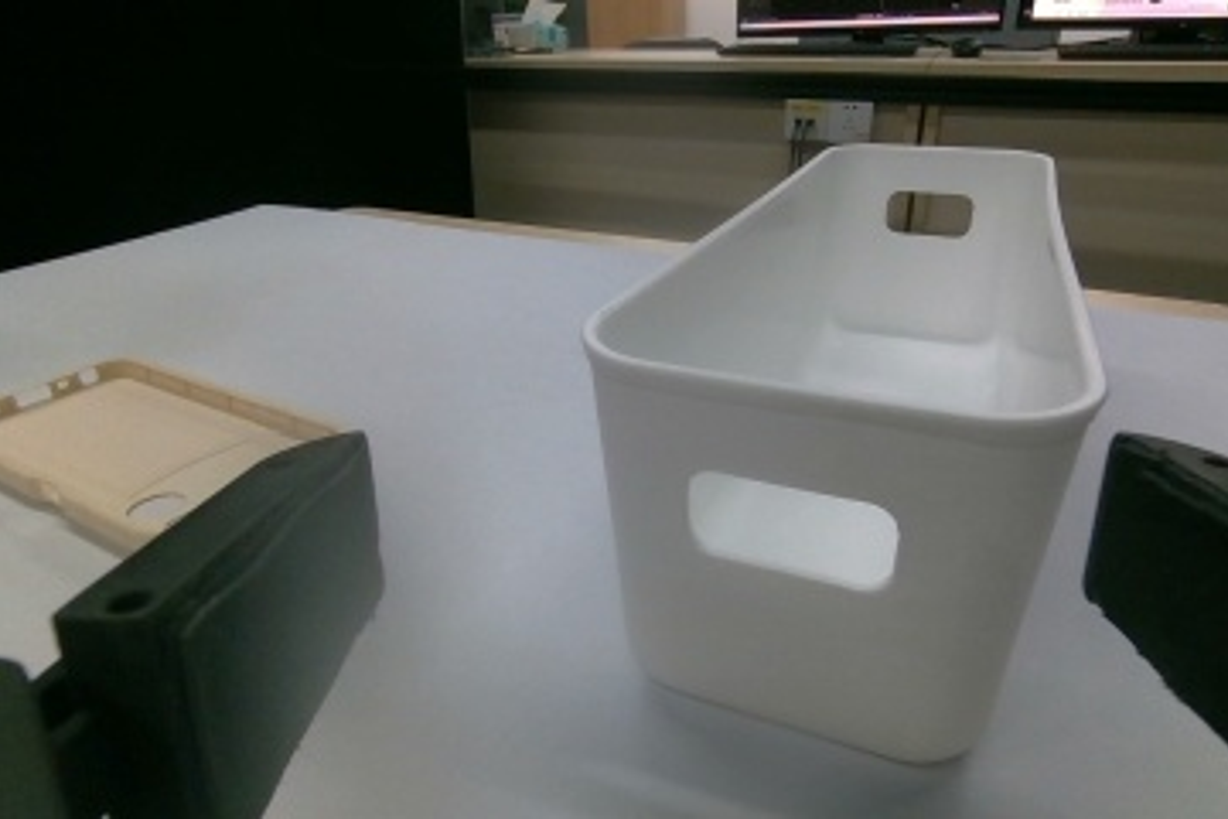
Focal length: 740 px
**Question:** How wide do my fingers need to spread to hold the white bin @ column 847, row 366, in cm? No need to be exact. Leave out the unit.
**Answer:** 9

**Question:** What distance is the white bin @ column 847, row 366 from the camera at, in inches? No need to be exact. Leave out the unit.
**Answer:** 14

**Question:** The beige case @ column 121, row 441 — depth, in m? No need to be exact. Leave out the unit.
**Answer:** 0.30

